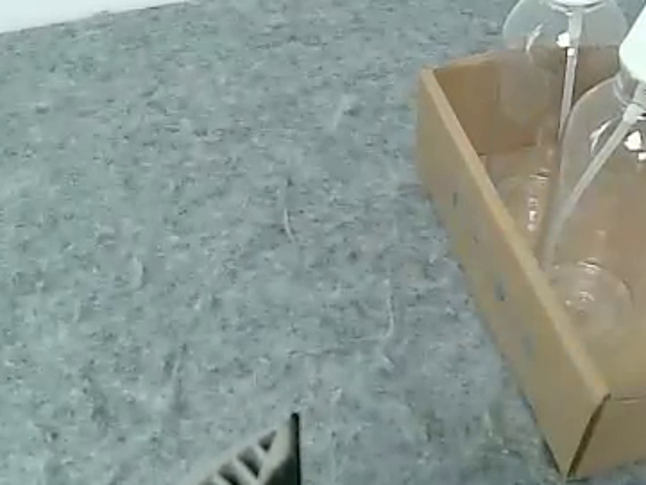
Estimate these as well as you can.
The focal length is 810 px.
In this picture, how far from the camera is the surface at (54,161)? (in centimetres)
35.7 centimetres.
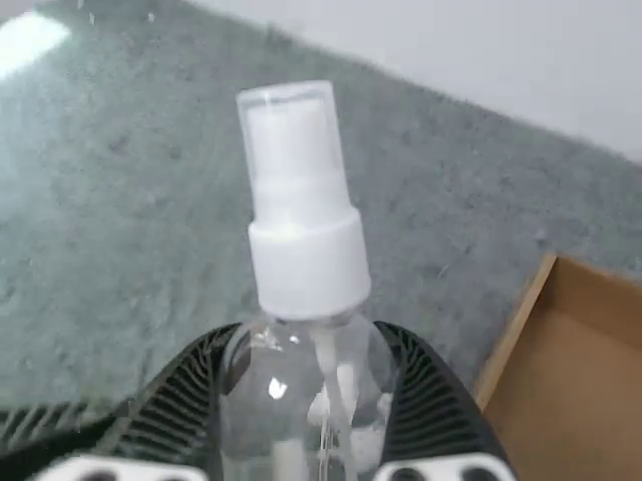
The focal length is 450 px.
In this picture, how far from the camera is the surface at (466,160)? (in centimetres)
41.5 centimetres.
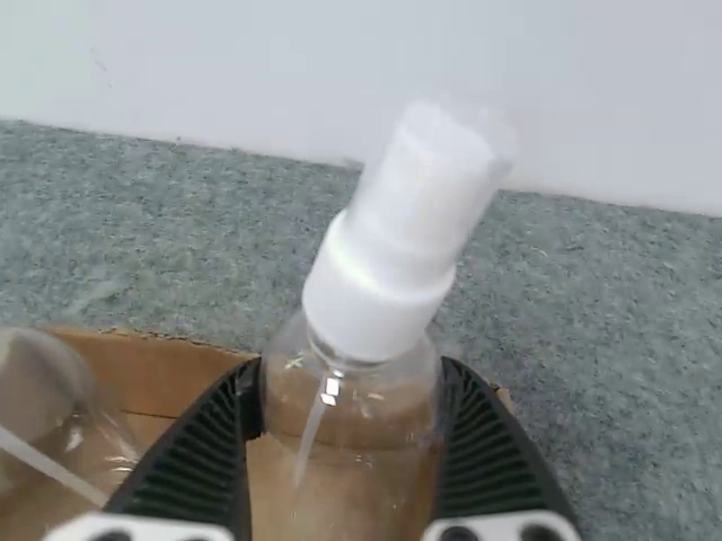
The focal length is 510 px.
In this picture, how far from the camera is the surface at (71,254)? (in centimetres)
29.9 centimetres.
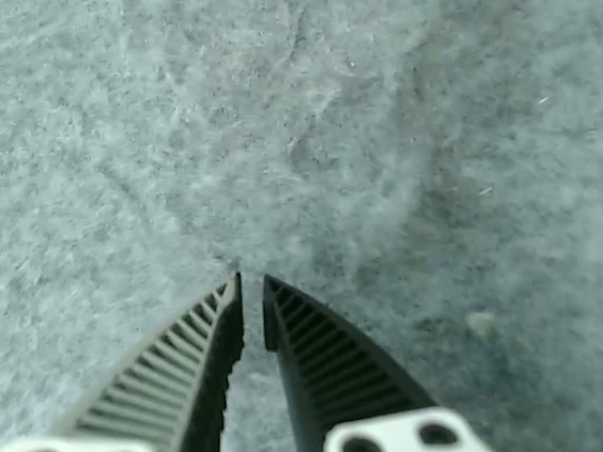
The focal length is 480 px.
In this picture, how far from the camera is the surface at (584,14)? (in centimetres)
15.0 centimetres.
